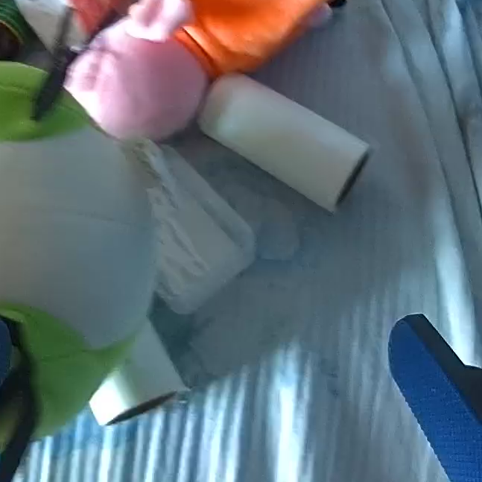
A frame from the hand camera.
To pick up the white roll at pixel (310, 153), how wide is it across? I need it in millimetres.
42
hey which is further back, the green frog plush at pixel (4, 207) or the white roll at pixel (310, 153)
white roll
